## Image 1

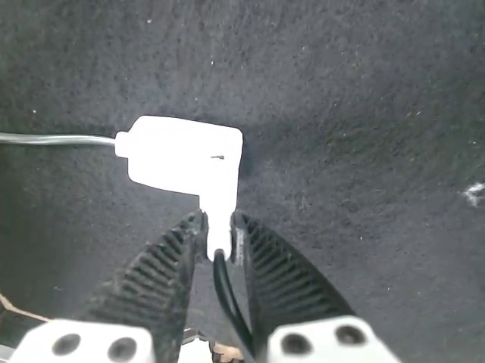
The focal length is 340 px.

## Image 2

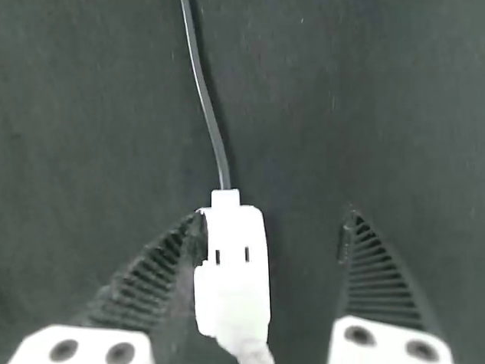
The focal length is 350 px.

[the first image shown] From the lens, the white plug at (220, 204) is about 14.2 cm away.
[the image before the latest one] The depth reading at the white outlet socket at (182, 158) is 14.8 cm.
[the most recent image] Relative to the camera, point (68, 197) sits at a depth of 13.6 cm.
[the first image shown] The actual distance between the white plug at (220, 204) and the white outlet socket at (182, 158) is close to 2.6 cm.
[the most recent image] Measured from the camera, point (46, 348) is 7.2 cm away.
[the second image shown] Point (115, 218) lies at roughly 14.0 cm from the camera.
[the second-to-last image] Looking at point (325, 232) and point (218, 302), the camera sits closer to point (325, 232).
